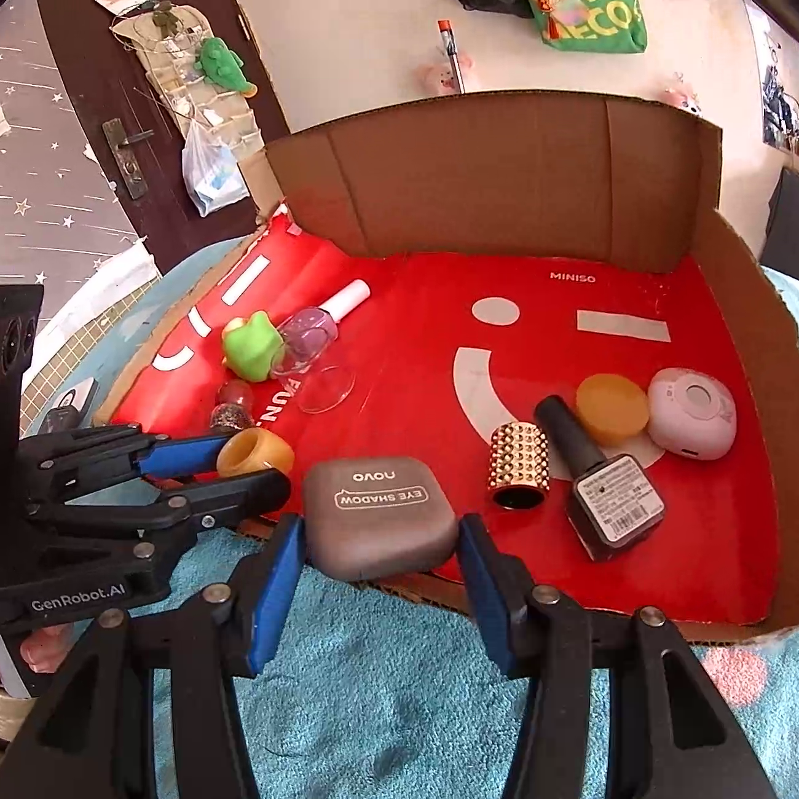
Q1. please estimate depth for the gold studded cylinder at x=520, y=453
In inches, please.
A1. Roughly 5.5 inches.

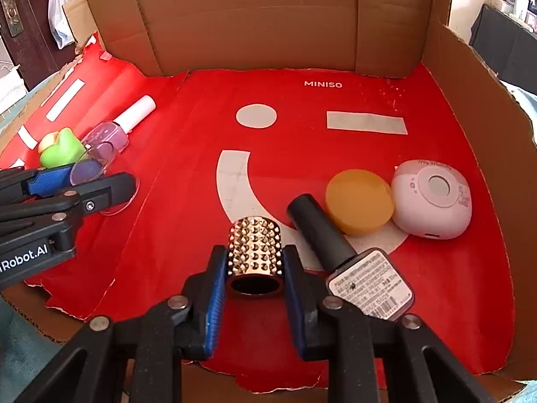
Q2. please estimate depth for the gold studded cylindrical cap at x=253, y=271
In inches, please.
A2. Roughly 4.0 inches.

